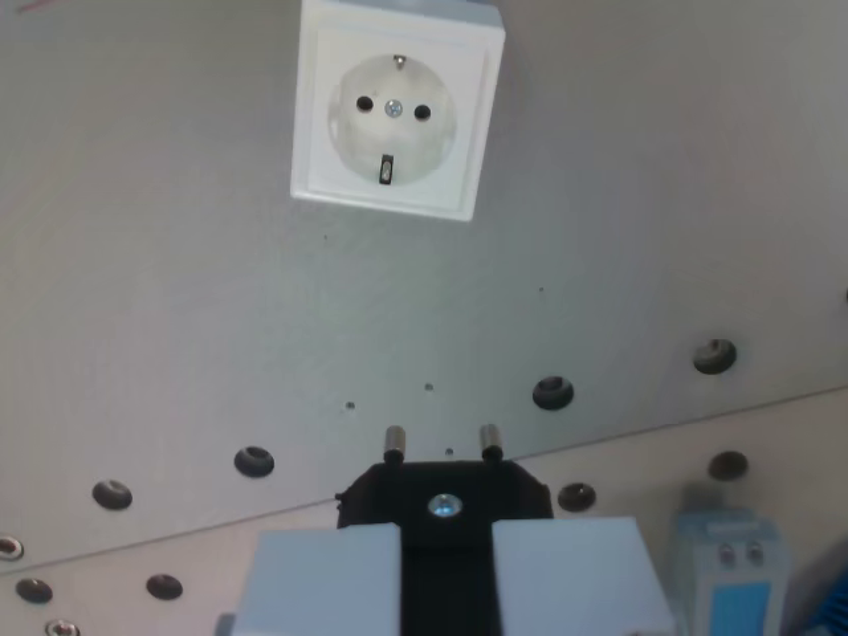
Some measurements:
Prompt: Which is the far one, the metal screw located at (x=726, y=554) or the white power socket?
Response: My answer is the metal screw.

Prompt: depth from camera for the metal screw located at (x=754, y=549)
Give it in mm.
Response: I'd say 350 millimetres.

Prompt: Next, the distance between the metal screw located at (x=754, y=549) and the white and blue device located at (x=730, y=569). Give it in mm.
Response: My estimate is 13 millimetres.

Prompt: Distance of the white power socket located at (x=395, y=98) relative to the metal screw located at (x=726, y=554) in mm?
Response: That's roughly 239 millimetres.

